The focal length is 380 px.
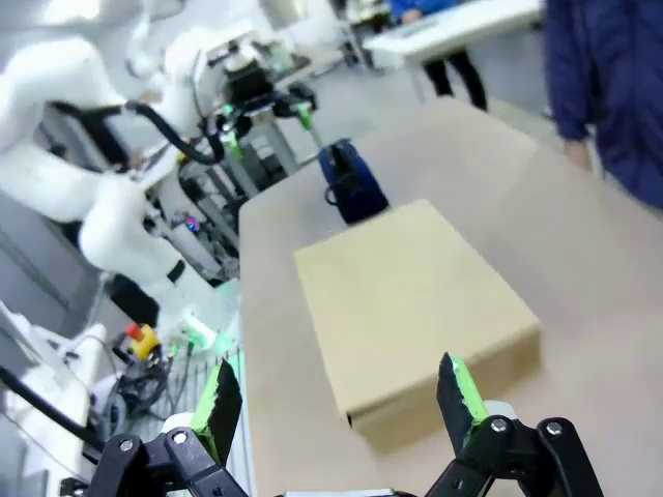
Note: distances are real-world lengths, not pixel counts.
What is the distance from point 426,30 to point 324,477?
5.891 ft

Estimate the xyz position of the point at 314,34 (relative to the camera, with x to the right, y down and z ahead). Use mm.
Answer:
(-271, -3346, 4995)

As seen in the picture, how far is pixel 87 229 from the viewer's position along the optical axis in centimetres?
56.6

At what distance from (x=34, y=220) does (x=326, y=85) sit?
391.7 centimetres

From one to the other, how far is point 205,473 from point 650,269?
468mm

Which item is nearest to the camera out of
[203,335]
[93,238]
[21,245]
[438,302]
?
[438,302]

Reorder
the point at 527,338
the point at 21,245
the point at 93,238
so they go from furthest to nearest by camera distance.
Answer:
the point at 21,245 > the point at 93,238 > the point at 527,338

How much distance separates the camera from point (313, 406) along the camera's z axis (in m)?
0.428

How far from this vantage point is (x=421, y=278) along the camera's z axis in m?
0.366

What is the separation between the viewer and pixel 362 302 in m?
0.368

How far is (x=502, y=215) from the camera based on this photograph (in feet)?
1.646

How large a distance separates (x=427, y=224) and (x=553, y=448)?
362 millimetres

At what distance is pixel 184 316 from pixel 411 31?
1621 millimetres

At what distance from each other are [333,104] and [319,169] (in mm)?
3408

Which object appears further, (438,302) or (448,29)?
(448,29)

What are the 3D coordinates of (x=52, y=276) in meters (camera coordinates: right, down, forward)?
(-2.847, 0.202, 3.087)

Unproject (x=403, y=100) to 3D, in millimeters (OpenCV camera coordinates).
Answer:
(643, -1414, 3179)

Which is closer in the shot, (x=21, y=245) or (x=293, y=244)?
(x=293, y=244)

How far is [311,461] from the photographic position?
375 millimetres

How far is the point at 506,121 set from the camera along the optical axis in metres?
2.205

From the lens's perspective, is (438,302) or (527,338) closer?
(527,338)

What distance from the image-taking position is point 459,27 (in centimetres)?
136.1

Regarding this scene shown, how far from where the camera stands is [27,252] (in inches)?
111.54
